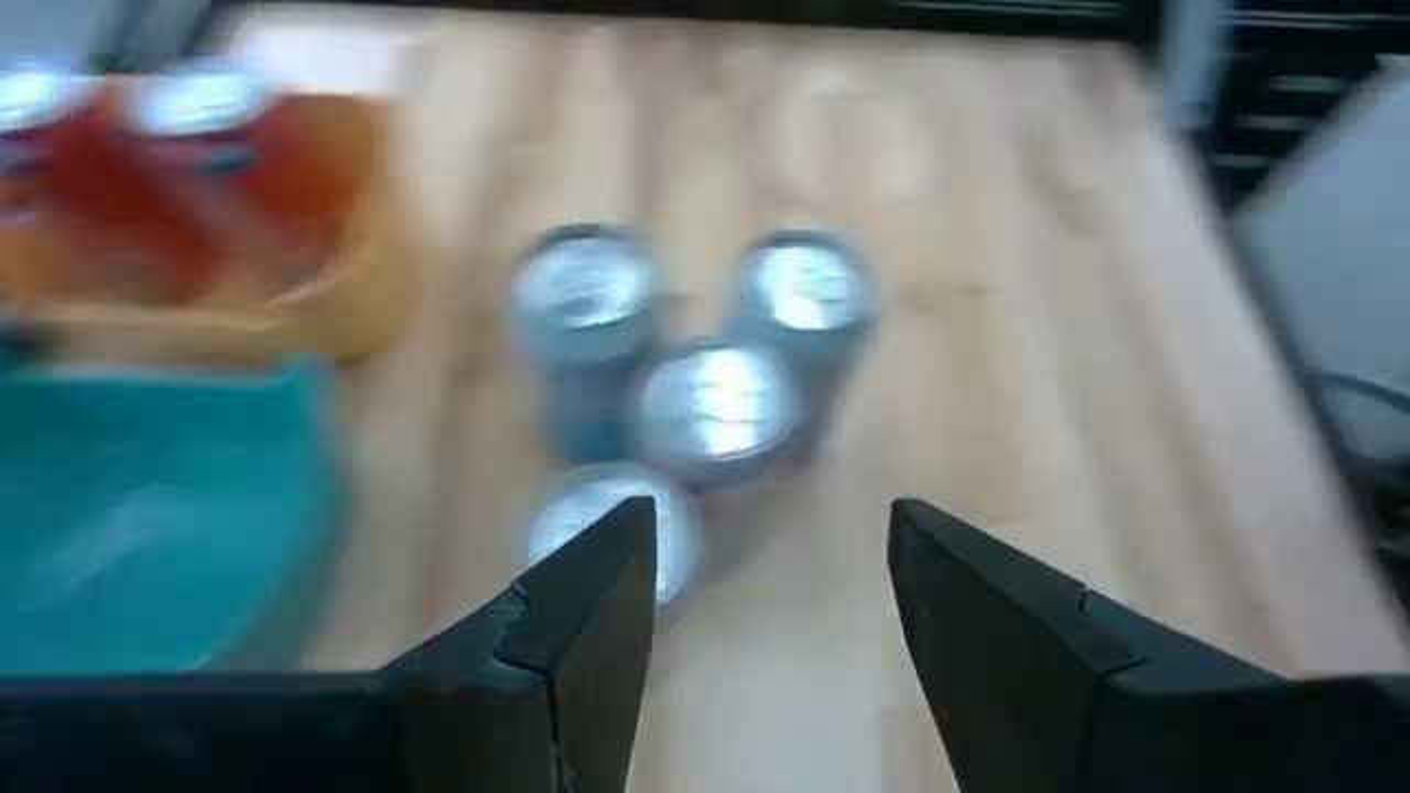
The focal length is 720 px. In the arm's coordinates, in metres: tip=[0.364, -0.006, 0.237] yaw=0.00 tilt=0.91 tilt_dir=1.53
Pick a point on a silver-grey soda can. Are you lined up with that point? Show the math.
Silver-grey soda can: at (584, 298)
Going straight down, the gripper lands at: (708, 739)
Error right in the image: about -0.055 m
Error up in the image: about 0.143 m
Image right, in the arm's axes = (cos(yaw), sin(yaw)) = (cos(0.00), sin(0.00)) = (1.000, 0.000)
Image up, in the arm's axes = (-sin(yaw), cos(yaw)) = (0.000, 1.000)
Move = error right * image right + error up * image up = -0.055 * (1.000, 0.000) + 0.143 * (0.000, 1.000) = (-0.055, 0.143) m
New position = tip + move = (0.364, -0.006) + (-0.055, 0.143) = (0.309, 0.137) m
Distance to move = sqrt((-0.055)^2 + 0.143^2) = 0.153 m
Lined up (within 0.02 m)? 0.153 >= 0.02, so no
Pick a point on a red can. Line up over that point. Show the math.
Red can: at (217, 120)
Going straight down, the gripper lands at: (708, 739)
Error right in the image: about -0.228 m
Error up in the image: about 0.235 m
Image right, in the arm's axes = (cos(yaw), sin(yaw)) = (cos(0.00), sin(0.00)) = (1.000, 0.000)
Image up, in the arm's axes = (-sin(yaw), cos(yaw)) = (0.000, 1.000)
Move = error right * image right + error up * image up = -0.228 * (1.000, 0.000) + 0.235 * (0.000, 1.000) = (-0.228, 0.235) m
New position = tip + move = (0.364, -0.006) + (-0.228, 0.235) = (0.136, 0.229) m
Distance to move = sqrt((-0.228)^2 + 0.235^2) = 0.327 m
Lined up before the move (within 0.02 m)? 0.327 >= 0.02, so no
